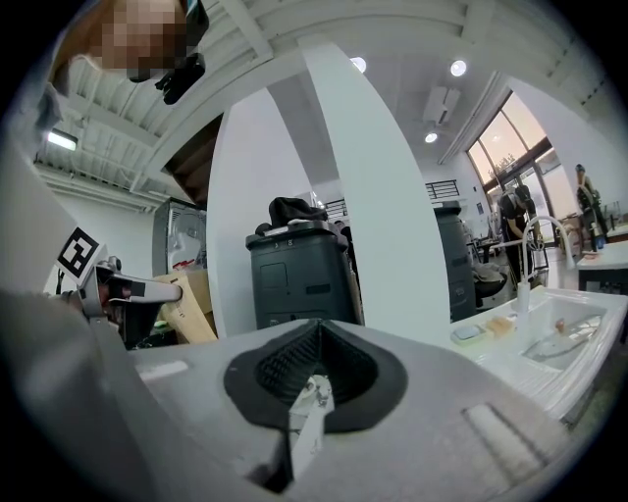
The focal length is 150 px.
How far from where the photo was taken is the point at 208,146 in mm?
1382

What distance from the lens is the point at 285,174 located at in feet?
6.68

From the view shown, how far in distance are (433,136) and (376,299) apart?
754.8 cm

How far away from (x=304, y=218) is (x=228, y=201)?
56.5cm

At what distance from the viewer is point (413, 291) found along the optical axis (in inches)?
11.50

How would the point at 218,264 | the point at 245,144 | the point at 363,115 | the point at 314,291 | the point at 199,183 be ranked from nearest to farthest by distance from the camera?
1. the point at 363,115
2. the point at 314,291
3. the point at 218,264
4. the point at 245,144
5. the point at 199,183

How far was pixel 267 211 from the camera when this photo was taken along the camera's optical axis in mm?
1422

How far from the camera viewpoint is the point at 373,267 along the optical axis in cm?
32.4

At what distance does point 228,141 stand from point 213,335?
1.35m

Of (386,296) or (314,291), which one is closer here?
(386,296)

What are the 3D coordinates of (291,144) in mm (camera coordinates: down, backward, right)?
(-2002, -2594, -502)

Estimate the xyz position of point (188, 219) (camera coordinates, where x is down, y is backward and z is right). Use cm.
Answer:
(-29.6, -135.2, -144.3)

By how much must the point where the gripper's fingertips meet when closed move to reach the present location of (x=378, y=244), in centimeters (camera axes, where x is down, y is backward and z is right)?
(-5.5, -22.0, 14.7)

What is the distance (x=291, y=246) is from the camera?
742 millimetres

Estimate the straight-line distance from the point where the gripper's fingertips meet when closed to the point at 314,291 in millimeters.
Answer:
608

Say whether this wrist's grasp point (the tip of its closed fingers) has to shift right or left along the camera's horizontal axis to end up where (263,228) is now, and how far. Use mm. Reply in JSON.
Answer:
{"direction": "left", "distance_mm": 250}

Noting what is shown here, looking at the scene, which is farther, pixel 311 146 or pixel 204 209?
pixel 311 146

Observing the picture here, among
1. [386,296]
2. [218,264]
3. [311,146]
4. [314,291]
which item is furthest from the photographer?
[311,146]

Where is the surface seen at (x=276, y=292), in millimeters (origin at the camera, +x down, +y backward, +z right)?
(245, -732, -212)

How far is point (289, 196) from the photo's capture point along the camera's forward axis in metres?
2.09

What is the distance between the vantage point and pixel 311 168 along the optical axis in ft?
18.27

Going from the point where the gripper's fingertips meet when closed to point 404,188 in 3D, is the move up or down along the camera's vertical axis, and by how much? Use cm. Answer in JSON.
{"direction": "up", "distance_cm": 19.1}

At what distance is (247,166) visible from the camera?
3.868 ft

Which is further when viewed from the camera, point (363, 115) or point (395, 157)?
point (363, 115)

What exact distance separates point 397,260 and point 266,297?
0.68 meters

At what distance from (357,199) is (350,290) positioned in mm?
541

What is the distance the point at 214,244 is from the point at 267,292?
0.43 m
